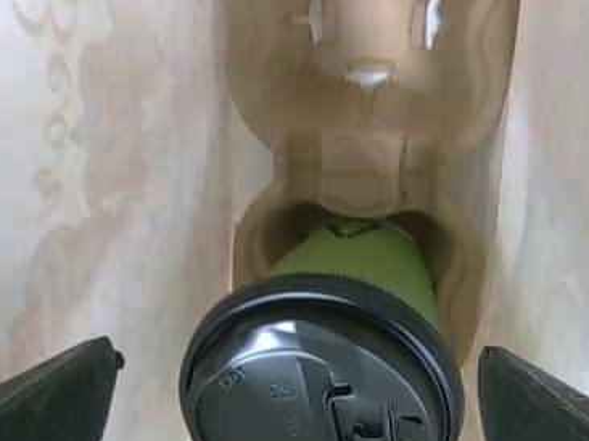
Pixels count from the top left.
Which is closer to the camera if you compare pixel (108, 398) and pixel (266, 111)? Tell me briefly.

Pixel (108, 398) sits closer.

What's the spatial distance between pixel (279, 97) and pixel (227, 317)? Tell me briefly.

The distance is about 12.0cm.

So is pixel (285, 94) further from the camera than 10cm, would you say?

yes

Report the point-to-point distance between pixel (266, 111) and pixel (366, 309). Tell me briefly.

Roughly 12.5cm in a straight line.

Depth reading at pixel (461, 7)? Tell me briefly.

I'd say 23.4cm.

Depth estimate for pixel (279, 97), please. Tell me briefly.

25.9cm from the camera.

